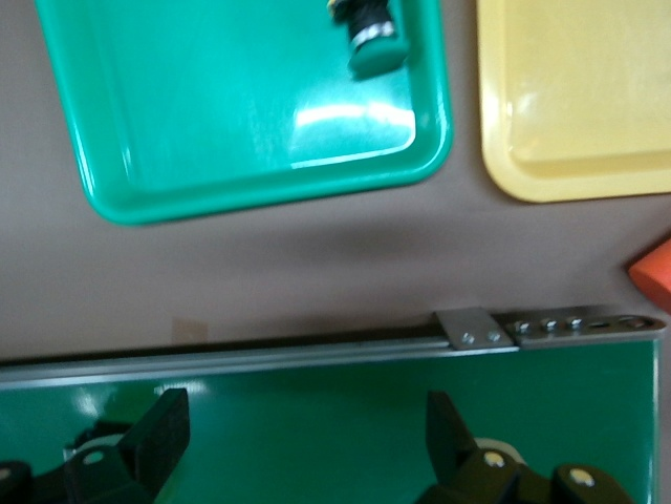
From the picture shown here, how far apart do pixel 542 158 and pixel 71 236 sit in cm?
35.1

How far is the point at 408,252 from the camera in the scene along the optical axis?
29.0cm

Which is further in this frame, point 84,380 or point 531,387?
point 84,380

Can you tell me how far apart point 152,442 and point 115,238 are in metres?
0.233

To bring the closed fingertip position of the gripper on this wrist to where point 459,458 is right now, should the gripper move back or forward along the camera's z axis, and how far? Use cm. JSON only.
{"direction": "back", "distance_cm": 5.2}

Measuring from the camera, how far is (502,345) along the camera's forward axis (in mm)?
229

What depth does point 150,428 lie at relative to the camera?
0.395 ft

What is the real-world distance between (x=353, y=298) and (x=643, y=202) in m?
0.206

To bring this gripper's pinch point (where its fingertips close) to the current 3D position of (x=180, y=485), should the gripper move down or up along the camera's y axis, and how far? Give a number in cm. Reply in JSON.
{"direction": "down", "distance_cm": 9.2}

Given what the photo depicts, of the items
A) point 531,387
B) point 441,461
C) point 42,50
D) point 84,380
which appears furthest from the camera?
point 42,50

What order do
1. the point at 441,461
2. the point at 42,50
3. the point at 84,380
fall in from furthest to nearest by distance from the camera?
the point at 42,50 > the point at 84,380 > the point at 441,461

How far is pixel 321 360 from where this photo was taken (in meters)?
0.242

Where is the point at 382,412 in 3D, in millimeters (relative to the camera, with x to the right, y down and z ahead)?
(26, 94, 241)

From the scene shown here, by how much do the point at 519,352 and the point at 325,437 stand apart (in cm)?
12.5

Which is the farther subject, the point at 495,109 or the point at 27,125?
the point at 27,125

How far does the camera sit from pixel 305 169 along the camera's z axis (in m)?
0.282

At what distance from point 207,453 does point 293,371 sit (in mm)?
82

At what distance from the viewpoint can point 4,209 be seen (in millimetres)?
316

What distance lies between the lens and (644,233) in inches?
10.72

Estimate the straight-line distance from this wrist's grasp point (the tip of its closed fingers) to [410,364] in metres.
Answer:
0.087

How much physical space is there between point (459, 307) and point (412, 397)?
86 mm

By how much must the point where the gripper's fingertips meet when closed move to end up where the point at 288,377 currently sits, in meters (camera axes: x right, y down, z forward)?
(-0.019, 0.014, 0.079)

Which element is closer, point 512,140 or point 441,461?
point 441,461

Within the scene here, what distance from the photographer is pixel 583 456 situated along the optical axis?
23.5 cm

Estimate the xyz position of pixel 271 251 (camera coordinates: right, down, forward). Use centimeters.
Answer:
(-5.0, -0.2, 30.0)

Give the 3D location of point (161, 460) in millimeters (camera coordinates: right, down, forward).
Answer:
(-55, 65, 127)

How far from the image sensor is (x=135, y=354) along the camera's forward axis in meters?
0.328
